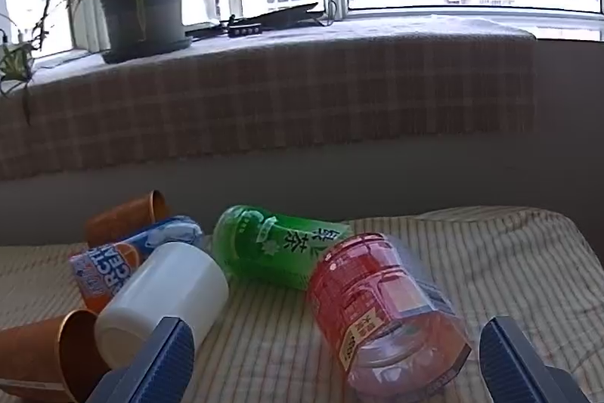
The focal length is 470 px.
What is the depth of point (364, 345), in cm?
24.2
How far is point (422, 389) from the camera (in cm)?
27.3
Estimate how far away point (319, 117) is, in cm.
57.0
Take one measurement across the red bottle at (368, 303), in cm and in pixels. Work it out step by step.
True span: about 11.8 cm
Edge pixels: (328, 249), (435, 393)
Span in the image = sqrt((435 - 328)^2 + (393 - 249)^2) = 179 px
